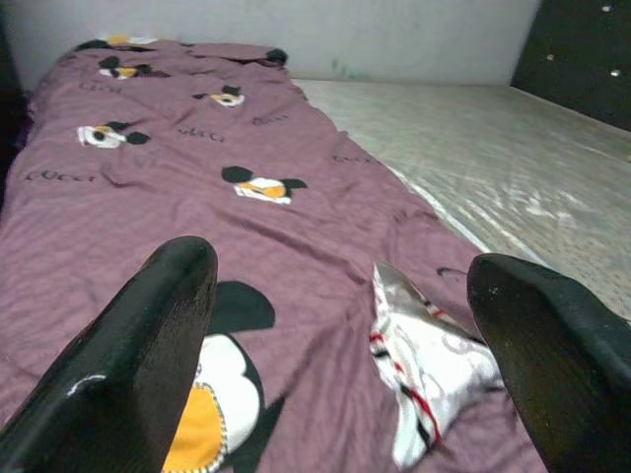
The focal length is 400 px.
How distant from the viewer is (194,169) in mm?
693

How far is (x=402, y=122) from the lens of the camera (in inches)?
45.35

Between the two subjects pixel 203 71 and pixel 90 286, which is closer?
pixel 90 286

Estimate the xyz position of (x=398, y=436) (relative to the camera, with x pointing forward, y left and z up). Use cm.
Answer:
(30.8, -6.2, -15.4)

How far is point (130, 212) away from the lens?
57.0 centimetres

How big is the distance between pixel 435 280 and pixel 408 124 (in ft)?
2.748

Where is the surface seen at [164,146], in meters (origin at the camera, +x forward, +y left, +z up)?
(0.761, 0.292, 0.171)

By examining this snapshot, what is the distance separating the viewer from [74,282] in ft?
1.474

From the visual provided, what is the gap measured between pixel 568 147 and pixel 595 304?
132.8 centimetres

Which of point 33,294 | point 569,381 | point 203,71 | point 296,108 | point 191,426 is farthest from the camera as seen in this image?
point 203,71

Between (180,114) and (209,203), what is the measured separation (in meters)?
0.389

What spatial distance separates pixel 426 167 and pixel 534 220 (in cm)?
25.2

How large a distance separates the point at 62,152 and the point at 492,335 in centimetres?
79.9

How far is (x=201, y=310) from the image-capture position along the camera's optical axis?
92mm

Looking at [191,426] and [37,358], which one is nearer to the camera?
[191,426]

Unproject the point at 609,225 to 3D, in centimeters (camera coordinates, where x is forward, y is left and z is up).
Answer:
(77.0, -56.2, 2.1)

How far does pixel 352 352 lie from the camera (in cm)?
33.7

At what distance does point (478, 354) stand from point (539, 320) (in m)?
0.341

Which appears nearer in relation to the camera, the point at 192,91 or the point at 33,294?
the point at 33,294

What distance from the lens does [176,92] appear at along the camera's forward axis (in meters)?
1.008

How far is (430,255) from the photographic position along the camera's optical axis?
556 mm

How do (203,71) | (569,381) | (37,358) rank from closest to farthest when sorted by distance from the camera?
(569,381), (37,358), (203,71)

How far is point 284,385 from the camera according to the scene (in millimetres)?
360
